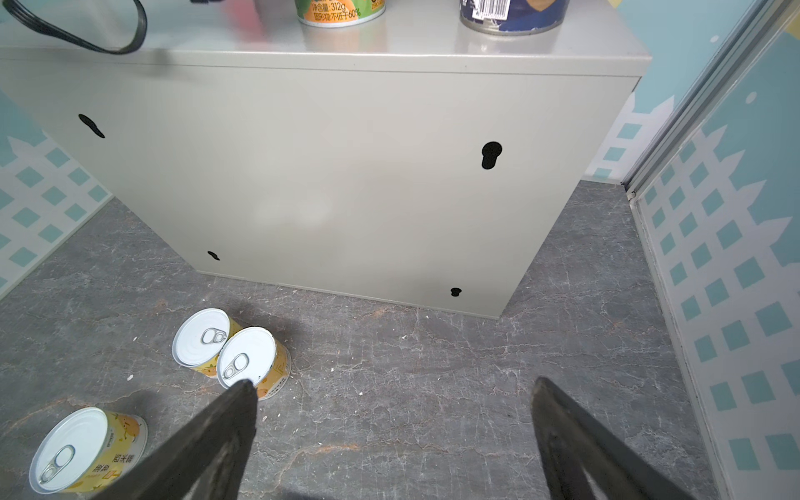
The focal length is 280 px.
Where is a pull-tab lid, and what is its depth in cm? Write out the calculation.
Pixel: (246, 360)
Endpoints: (218, 359), (275, 353)
Span in pixels = sqrt((275 - 218)^2 + (359 - 353)^2) = 57 px
True span: about 7.5 cm
Distance from the camera = focal length * true span / span in pixels = 280 * 7.5 / 57 = 36.8 cm
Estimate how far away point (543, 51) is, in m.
0.169
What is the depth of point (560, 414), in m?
0.078
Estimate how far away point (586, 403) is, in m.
0.364
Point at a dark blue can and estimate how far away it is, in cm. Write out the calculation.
Pixel: (490, 16)
Endpoints: (461, 17), (563, 17)
Span in pixels = 563 - 461 = 102 px
True span: about 6.6 cm
Distance from the camera = focal length * true span / span in pixels = 280 * 6.6 / 102 = 18.1 cm
